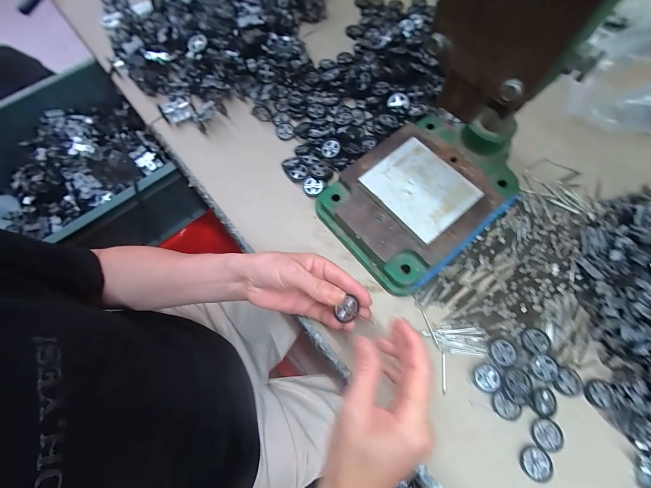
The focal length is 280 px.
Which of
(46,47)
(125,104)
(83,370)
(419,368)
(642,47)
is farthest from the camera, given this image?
(46,47)

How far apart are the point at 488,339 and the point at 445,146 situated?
233 millimetres

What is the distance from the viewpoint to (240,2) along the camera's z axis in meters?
0.453

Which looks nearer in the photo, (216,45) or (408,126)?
(408,126)

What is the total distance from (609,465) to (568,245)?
0.722 ft

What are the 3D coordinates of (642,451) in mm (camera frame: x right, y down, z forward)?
(296, 194, 264)

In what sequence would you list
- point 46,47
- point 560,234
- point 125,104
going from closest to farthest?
point 560,234
point 125,104
point 46,47

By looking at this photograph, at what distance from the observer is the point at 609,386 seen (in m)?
0.286

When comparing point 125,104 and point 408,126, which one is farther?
point 125,104

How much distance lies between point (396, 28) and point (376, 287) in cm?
41.6

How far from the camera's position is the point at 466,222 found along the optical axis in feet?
1.043

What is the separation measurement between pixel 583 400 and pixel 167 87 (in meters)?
0.663

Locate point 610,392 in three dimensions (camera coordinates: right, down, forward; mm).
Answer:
(288, 150, 285)

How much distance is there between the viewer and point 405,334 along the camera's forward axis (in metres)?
0.220

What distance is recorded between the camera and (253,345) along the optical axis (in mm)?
523

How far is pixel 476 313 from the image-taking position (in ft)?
1.043

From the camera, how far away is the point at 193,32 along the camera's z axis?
42.5 centimetres

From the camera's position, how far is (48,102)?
58.0 cm

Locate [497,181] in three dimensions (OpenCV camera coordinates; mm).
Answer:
(214, -78, 350)

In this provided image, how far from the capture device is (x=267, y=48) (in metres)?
0.441

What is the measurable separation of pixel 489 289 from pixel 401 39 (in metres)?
0.397

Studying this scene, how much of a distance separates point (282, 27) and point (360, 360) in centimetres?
50.1
